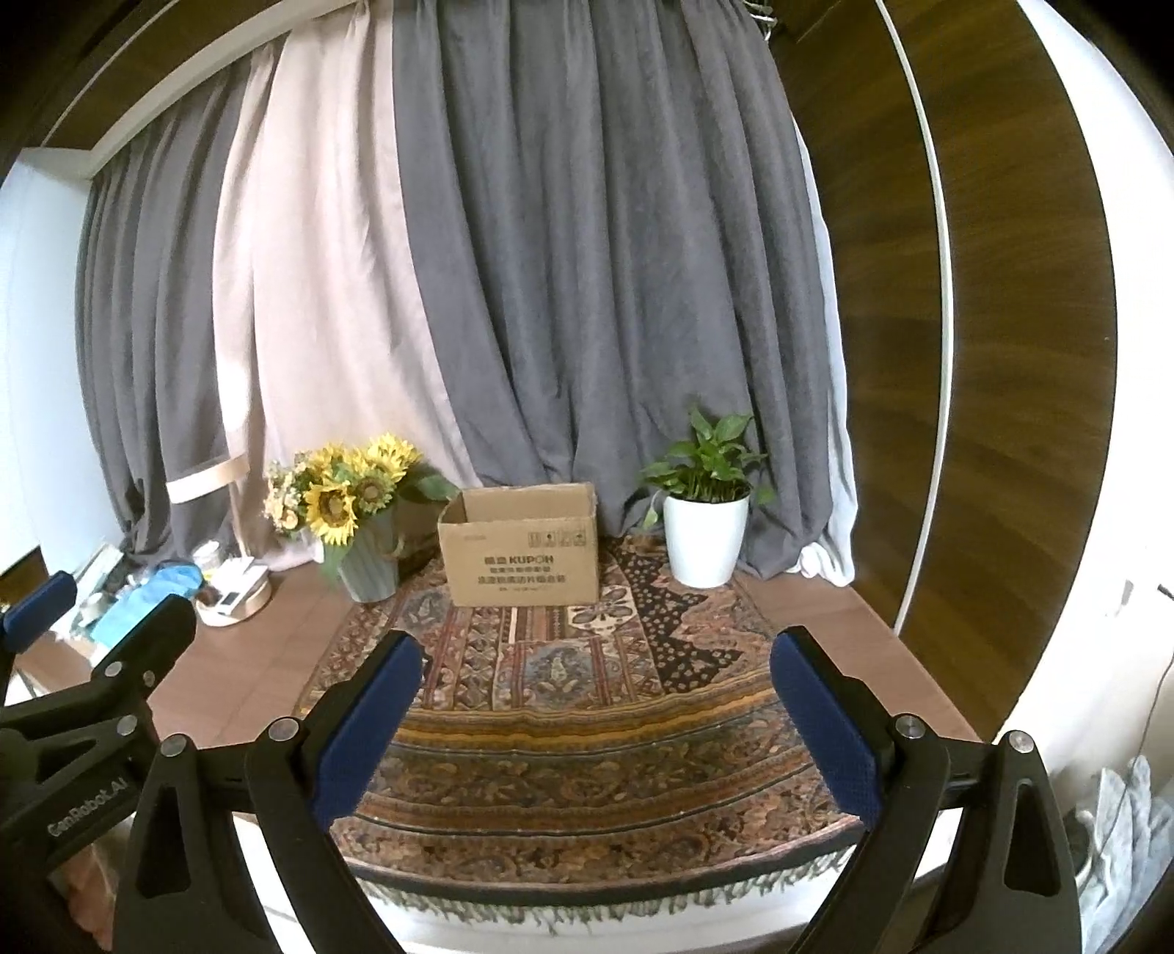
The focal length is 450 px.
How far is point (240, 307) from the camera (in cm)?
61.9
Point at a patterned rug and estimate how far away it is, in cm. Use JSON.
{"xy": [609, 753], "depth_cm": 41.8}
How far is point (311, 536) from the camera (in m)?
0.831
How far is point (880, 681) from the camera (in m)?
0.460
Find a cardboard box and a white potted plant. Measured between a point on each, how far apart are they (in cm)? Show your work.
Cardboard box: pixel (511, 544), depth ≈ 63.9 cm
White potted plant: pixel (703, 475), depth ≈ 68.2 cm
Gap across the image ≈ 30.3 cm
Depth gap = 68.2 - 63.9 = 4.3 cm
Distance = sqrt(gap across the image^2 + depth gap^2) = sqrt(30.3^2 + 4.3^2) = 30.6 cm
